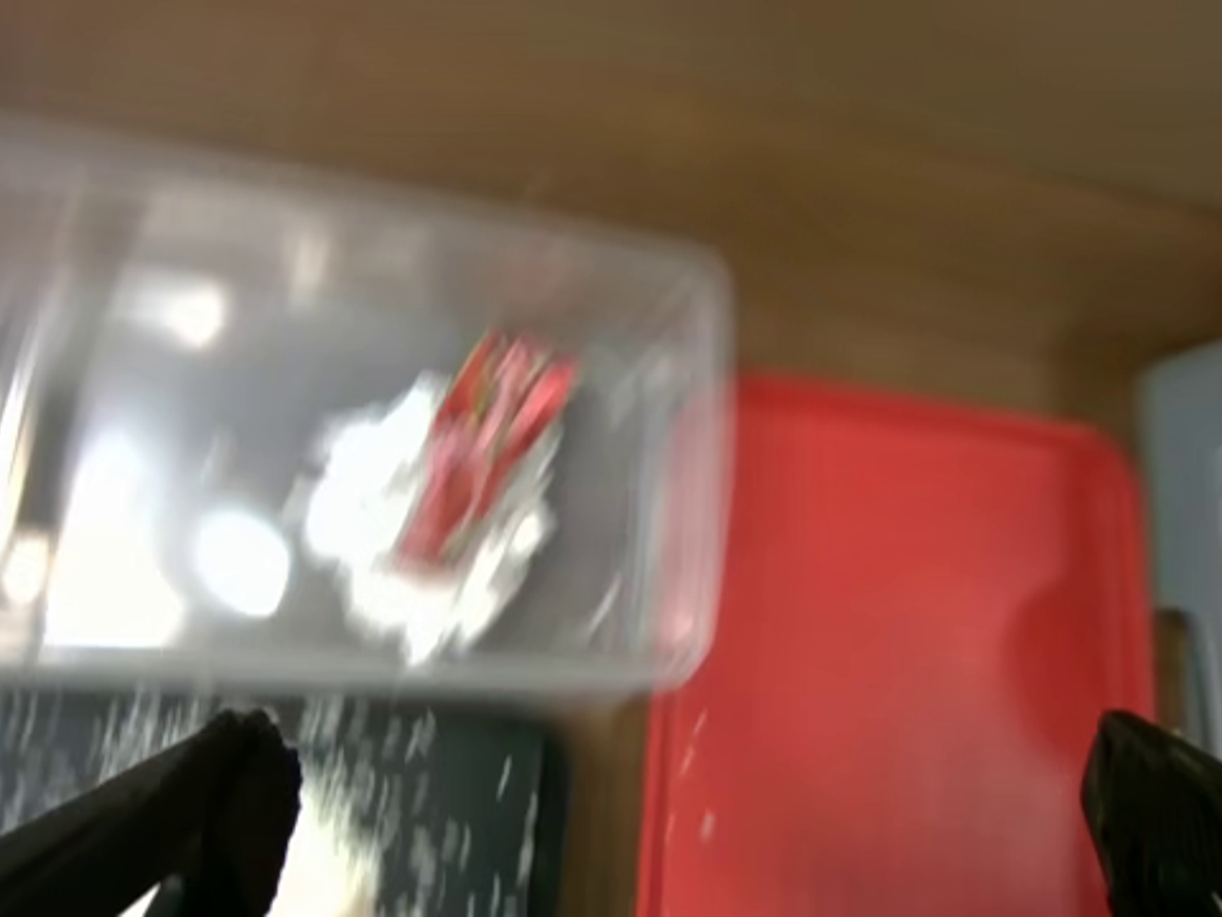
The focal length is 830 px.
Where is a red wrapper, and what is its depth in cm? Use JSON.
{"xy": [518, 380], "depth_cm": 41.1}
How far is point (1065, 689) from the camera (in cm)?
47.8
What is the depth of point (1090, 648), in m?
0.488
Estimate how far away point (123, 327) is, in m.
0.389
